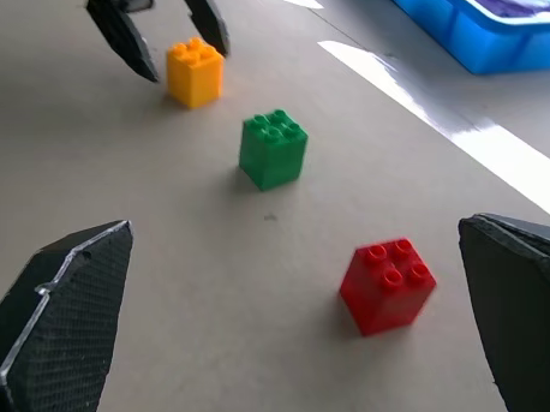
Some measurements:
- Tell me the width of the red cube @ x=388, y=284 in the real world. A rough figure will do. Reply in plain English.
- I'd say 44 mm.
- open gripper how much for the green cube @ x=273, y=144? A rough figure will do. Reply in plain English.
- Close to 39 mm.
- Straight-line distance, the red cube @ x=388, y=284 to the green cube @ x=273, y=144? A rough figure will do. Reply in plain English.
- Straight line: 106 mm.
